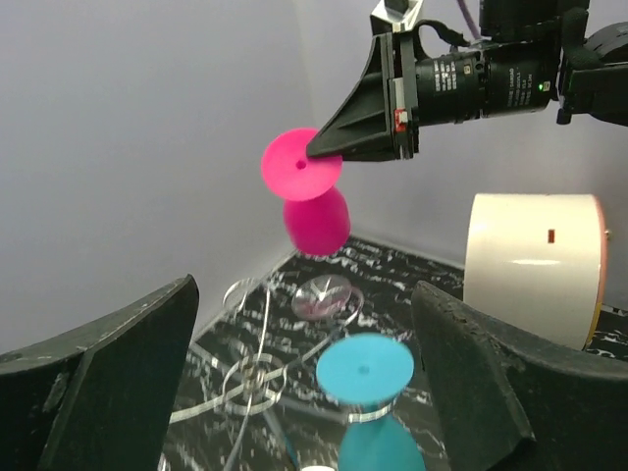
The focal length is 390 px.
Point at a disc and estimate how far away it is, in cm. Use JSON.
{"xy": [367, 368], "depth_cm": 29.6}
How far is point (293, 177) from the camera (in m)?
0.349
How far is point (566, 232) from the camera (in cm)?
52.3
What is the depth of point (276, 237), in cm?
100.8
